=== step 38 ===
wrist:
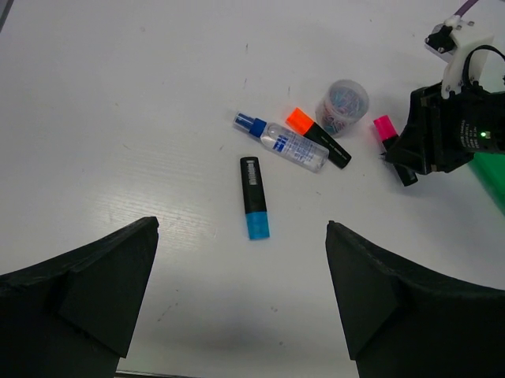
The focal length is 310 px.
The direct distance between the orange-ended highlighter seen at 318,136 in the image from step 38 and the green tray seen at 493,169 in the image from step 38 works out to 274 mm.
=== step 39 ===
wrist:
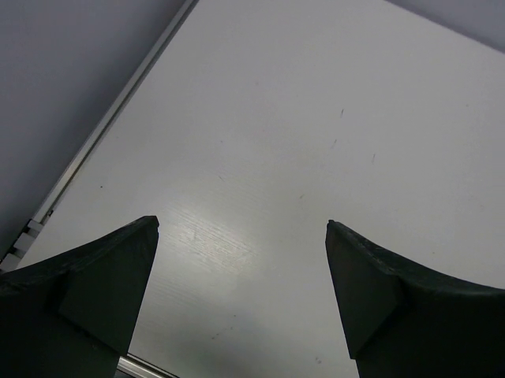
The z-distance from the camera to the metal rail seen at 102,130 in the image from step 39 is 448 mm.
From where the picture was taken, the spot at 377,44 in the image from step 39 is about 535 mm away.
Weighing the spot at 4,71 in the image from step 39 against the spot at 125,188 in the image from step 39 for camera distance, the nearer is the spot at 4,71 in the image from step 39.
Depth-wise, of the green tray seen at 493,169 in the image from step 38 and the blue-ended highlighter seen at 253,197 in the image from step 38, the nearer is the blue-ended highlighter.
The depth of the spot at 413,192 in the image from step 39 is 461 mm.
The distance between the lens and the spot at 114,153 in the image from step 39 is 430 mm.
